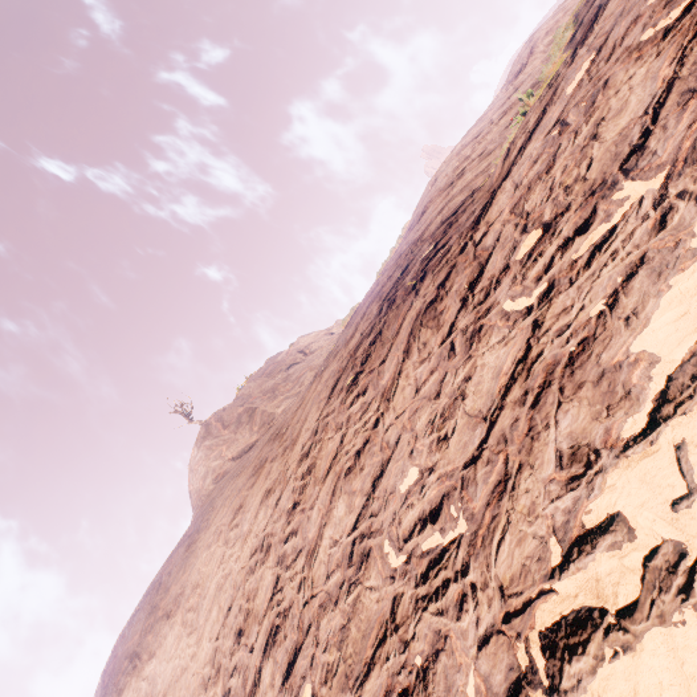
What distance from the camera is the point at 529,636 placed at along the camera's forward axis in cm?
229

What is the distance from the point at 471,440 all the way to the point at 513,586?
157cm

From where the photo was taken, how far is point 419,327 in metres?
6.74

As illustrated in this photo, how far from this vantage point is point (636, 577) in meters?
1.83

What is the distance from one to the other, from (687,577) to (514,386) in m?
2.23

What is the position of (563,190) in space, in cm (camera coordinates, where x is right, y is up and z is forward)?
(230, 169, 456)

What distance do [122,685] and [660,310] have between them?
63.5ft

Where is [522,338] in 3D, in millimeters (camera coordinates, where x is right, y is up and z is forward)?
(1642, 94, 3999)

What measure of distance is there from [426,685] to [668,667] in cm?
215

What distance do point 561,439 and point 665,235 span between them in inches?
57.9

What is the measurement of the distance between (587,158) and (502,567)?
403cm

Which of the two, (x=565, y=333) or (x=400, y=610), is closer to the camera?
(x=565, y=333)

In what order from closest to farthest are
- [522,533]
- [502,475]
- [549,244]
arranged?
[522,533]
[502,475]
[549,244]

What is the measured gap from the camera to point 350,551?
224 inches

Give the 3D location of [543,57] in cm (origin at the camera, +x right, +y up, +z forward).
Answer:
(533, 791, 1168)

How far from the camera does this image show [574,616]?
205cm

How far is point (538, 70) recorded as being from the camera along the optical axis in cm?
1126

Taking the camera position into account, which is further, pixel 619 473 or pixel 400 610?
pixel 400 610

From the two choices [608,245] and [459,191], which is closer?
[608,245]

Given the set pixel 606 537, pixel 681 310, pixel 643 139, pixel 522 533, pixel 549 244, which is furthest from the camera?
pixel 549 244

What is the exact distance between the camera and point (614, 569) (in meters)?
1.97

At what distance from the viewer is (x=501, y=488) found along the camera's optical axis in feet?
10.6

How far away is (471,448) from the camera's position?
4.00 metres
